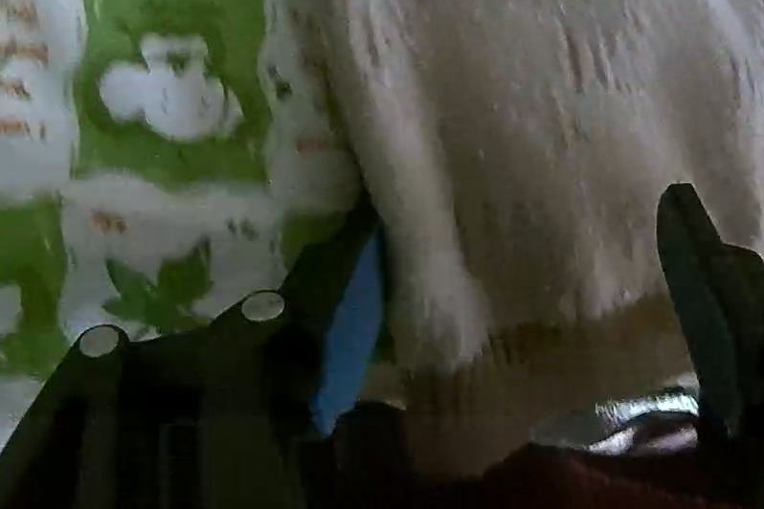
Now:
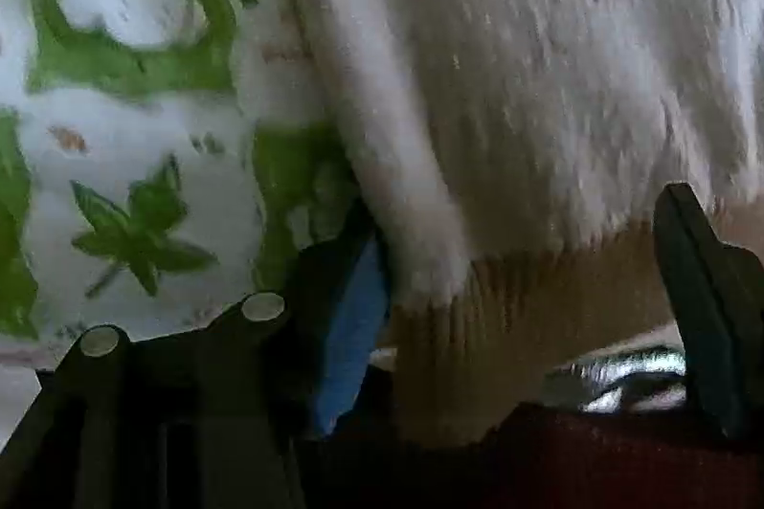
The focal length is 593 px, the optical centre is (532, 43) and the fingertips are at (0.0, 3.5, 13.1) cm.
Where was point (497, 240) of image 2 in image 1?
[512, 314]
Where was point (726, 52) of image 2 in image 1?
[745, 130]
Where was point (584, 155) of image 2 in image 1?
[600, 235]
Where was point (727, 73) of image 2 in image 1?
[744, 151]
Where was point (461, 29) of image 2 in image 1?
[487, 120]
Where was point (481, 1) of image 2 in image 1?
[507, 93]
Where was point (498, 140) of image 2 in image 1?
[518, 223]
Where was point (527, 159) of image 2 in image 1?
[544, 240]
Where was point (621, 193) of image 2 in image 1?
[635, 271]
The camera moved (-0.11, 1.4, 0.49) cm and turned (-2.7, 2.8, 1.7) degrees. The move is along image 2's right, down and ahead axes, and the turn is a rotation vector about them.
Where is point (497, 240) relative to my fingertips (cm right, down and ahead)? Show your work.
Match in image 1: (512, 314)
Lens distortion: too large to triangulate
Depth by eye ≈ 12.1 cm
Right of the camera ≈ -0.7 cm
Down from the camera ≈ 4.2 cm
From the fingertips = (right, down, depth) - fingertips = (-0.7, 4.2, 12.1) - (0.0, 3.5, 13.1) = (-0.7, 0.7, -1.0) cm
Between the fingers? yes
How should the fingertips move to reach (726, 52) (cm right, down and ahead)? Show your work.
Match in image 1: (745, 130)
Lens distortion: too large to triangulate
Depth by eye ≈ 17.7 cm
Right of the camera ≈ 6.0 cm
Down from the camera ≈ 0.3 cm
From the fingertips = (right, down, depth) - fingertips = (6.0, 0.3, 17.7) - (0.0, 3.5, 13.1) = (6.0, -3.2, 4.6) cm
Between the fingers? no
